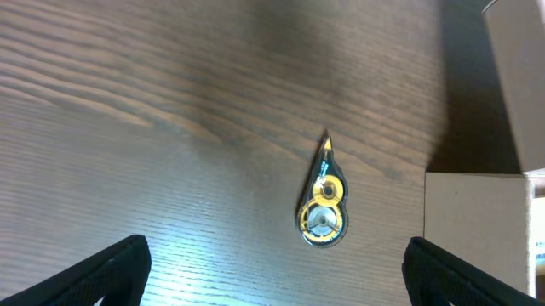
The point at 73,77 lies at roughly 22.4 centimeters from the camera.
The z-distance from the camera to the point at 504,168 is 30.0 centimeters.
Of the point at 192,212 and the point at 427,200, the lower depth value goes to the point at 192,212.
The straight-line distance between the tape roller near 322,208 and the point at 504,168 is 21.8 centimeters.
